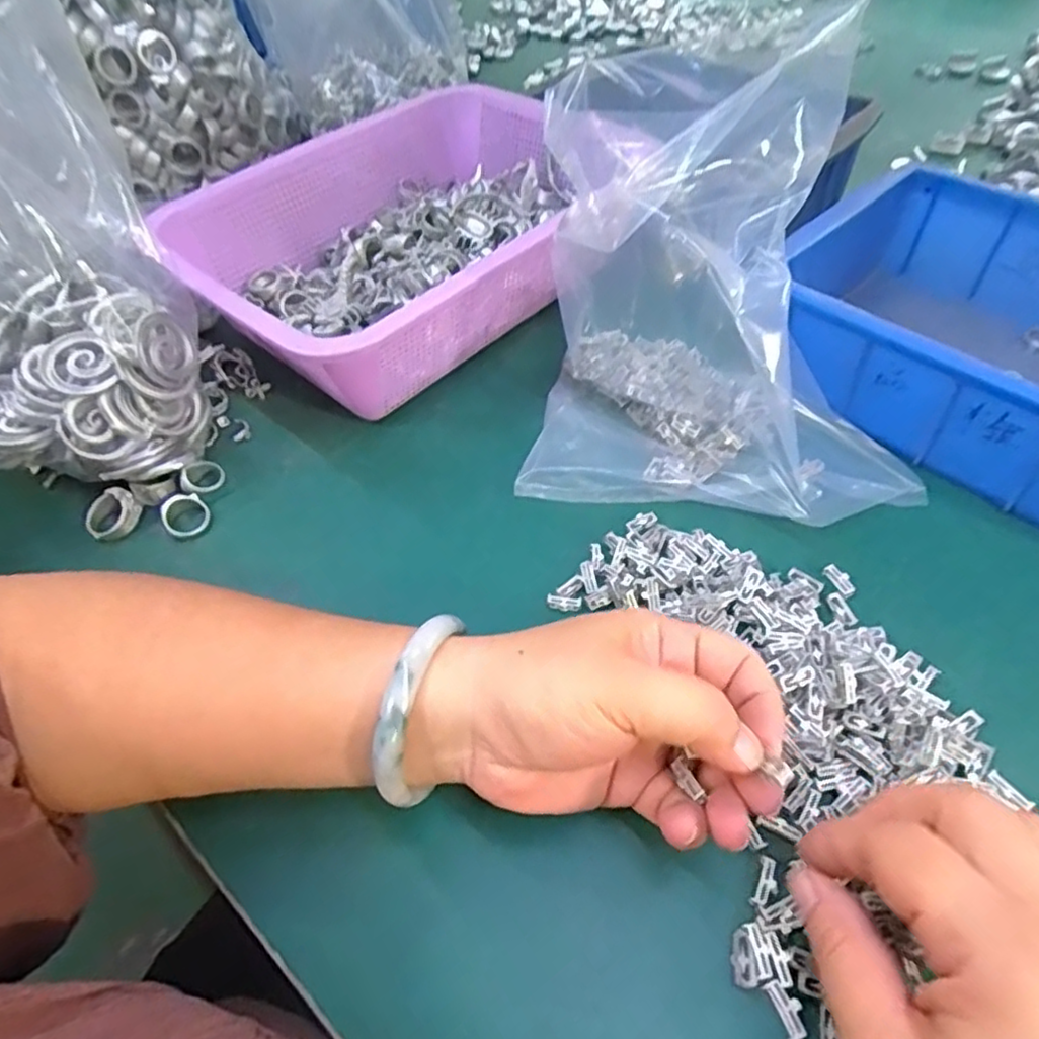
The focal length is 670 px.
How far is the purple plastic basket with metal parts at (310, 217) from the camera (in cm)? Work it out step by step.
Edges: (168, 268), (539, 102)
Physical size: about 27.9 cm
Apparent size = sqrt((539 - 168)^2 + (268 - 102)^2) = 406 px
Distance from the camera = focal length * physical size / apparent size = 670 * 27.9 / 406 = 46.0 cm
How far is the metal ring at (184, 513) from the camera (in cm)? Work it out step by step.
Edges: (159, 516), (212, 516)
Physical size: about 2.8 cm
Apparent size = 212 - 159 = 53 px
Distance from the camera = focal length * physical size / apparent size = 670 * 2.8 / 53 = 35.4 cm
